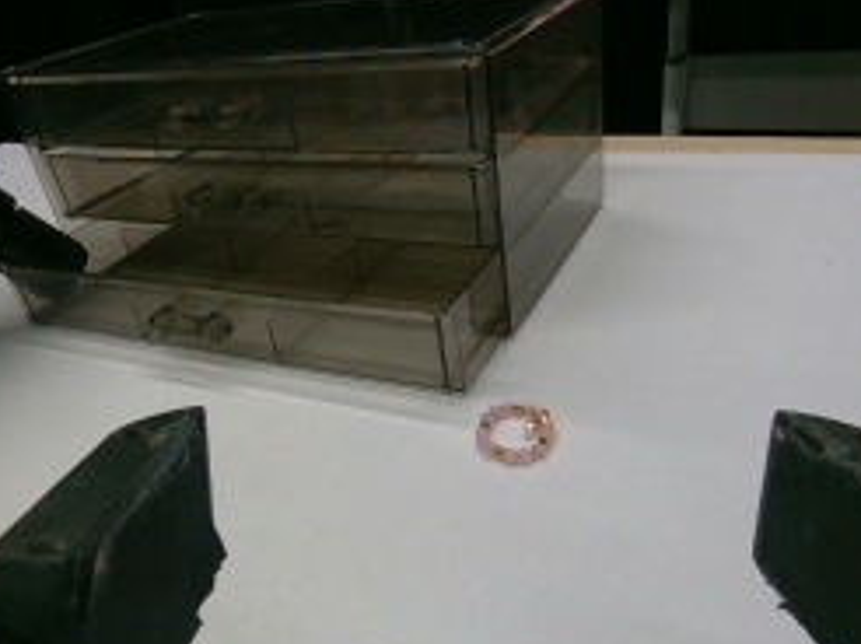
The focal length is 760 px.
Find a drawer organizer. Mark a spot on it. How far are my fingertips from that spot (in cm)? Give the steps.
Where the fingertips would meet: at (479, 449), depth: about 11.2 cm
Drawer organizer: at (320, 162), depth: about 28.3 cm
Forward = object depth - fingertip depth = 28.3 - 11.2 = 17.1 cm
Right of the fingertips: about -4.6 cm
Down from the fingertips: about -9.7 cm
Total distance = sqrt(forward^2 + right^2 + down^2) = sqrt(17.1^2 + (-4.6)^2 + (-9.7)^2) = 20.2 cm
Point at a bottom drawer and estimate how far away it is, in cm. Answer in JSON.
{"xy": [379, 309], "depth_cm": 25.7}
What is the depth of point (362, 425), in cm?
26.0
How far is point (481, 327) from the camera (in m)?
0.28
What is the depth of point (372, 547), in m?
0.21
